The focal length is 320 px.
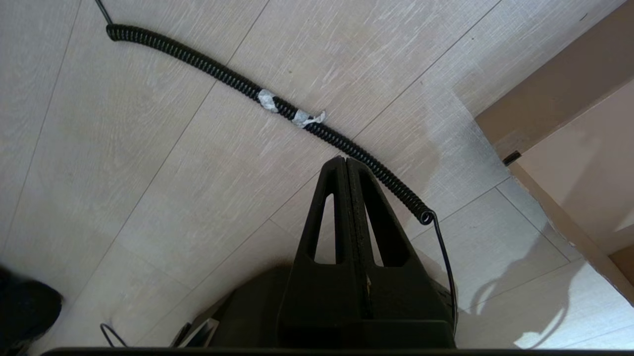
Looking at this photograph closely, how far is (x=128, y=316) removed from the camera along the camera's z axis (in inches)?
33.75

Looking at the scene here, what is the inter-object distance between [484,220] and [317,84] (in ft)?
1.067

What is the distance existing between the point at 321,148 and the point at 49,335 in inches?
45.32

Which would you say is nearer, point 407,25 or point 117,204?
point 407,25

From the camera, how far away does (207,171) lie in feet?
1.802

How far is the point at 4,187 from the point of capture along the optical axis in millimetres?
681

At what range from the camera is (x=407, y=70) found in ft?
1.298

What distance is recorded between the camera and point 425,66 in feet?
1.275

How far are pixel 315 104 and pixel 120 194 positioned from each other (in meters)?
0.441

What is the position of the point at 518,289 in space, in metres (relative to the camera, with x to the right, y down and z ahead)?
(0.350, 0.188, 0.550)

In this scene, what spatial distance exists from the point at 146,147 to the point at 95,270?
436 millimetres

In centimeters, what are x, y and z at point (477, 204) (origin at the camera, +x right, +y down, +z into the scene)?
(24.1, 3.5, 47.8)

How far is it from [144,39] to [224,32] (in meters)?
0.110

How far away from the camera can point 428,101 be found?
0.411m

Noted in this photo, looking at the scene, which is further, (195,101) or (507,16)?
(195,101)

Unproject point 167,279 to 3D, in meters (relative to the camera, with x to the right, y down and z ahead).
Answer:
(-0.347, 0.228, 0.737)

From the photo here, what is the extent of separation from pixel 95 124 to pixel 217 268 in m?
0.355

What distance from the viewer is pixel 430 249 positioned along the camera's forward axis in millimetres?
544

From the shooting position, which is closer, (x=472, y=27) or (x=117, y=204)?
(x=472, y=27)

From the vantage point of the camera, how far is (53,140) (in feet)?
1.910

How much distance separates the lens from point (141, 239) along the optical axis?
67.9 centimetres
